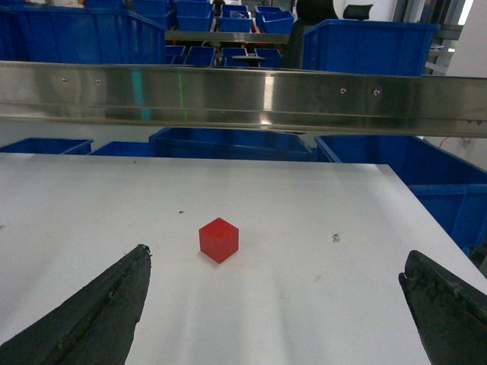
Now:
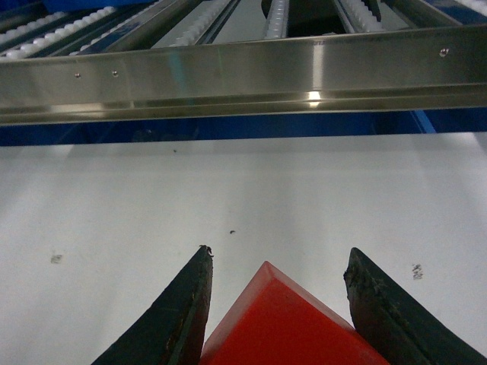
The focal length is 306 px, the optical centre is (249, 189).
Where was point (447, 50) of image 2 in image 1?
[345, 89]
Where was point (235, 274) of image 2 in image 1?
[180, 238]
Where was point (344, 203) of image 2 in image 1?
[278, 197]
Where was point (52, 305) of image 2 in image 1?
out of view
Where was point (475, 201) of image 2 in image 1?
[377, 200]
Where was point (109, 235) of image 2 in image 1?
[60, 212]
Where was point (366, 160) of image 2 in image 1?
[296, 174]
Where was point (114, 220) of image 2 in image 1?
[67, 203]
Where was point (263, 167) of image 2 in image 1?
[212, 175]
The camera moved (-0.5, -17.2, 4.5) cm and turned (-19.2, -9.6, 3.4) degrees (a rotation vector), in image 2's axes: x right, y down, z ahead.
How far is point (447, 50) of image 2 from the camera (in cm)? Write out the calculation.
Match in image 1: (345, 89)
Lens distortion: small
Without the rotation = (345, 89) rotated by (19.2, 9.6, -3.4) degrees = (421, -69)
Disparity in y = -69 - 50 = -119 px
Pixels from centre = -69 - 189 = -258 px
Depth = (focal length * move down - pixels from centre * move ahead) / disparity = (306 * (-17.2) - (-258) * 4.5) / (-119) = (-5263.2 - (-1161)) / (-119) = -4102.2 / (-119) = 34.5 cm
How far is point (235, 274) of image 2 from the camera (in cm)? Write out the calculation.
Match in image 1: (180, 238)
Lens distortion: small
Without the rotation = (180, 238) rotated by (19.2, 9.6, -3.4) degrees = (233, 137)
Disparity in y = 137 - 274 = -137 px
Pixels from centre = 137 - 189 = -52 px
Depth = (focal length * move down - pixels from centre * move ahead) / disparity = (306 * (-17.2) - (-52) * 4.5) / (-137) = (-5263.2 - (-234)) / (-137) = -5029.2 / (-137) = 36.7 cm
